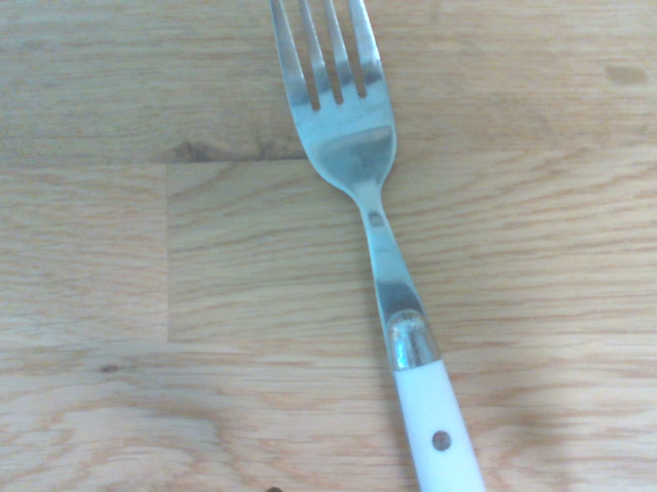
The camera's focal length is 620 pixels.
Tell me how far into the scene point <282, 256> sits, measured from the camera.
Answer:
175 mm or so.
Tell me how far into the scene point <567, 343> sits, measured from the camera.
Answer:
171 mm or so.
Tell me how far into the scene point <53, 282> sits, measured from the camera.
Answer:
176 mm or so.
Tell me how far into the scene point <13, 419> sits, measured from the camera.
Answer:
174 mm or so.
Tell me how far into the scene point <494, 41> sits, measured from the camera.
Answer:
177 mm or so.
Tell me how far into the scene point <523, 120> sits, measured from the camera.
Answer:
175 mm or so.
